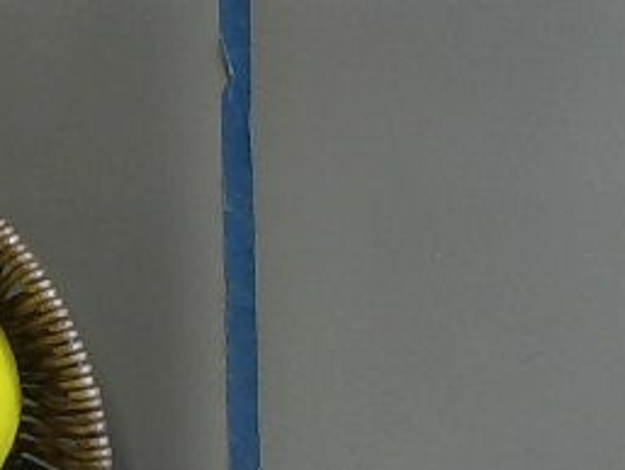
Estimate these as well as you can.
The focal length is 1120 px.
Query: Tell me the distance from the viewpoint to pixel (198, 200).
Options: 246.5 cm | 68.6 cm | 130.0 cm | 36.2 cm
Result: 36.2 cm
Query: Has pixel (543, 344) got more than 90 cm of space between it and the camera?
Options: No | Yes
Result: No
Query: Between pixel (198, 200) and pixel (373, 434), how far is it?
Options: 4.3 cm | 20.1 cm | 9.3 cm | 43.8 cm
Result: 9.3 cm
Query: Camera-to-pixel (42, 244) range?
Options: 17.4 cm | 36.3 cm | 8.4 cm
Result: 36.3 cm
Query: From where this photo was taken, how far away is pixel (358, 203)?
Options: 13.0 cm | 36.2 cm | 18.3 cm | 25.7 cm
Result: 36.2 cm
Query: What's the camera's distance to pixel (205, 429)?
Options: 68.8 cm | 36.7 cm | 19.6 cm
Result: 36.7 cm
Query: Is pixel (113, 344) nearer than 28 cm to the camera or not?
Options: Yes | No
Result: No
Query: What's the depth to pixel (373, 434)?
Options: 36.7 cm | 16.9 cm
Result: 36.7 cm
